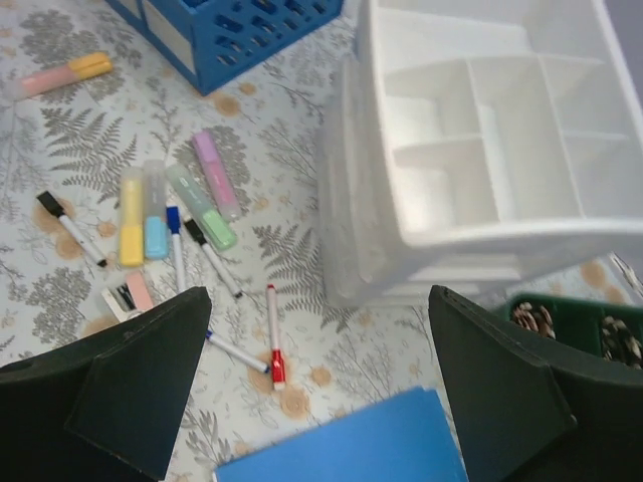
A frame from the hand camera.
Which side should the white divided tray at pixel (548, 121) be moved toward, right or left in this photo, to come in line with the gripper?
left
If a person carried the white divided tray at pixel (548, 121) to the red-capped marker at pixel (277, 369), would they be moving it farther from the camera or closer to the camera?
farther
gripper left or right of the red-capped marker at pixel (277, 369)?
right
